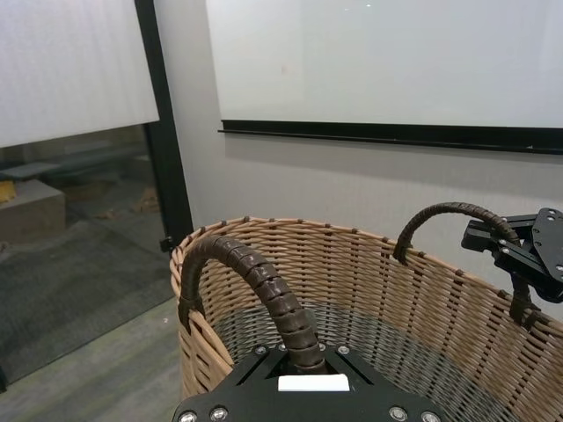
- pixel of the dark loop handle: (263, 280)
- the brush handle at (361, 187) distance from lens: can't see any brush handle
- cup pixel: not in frame
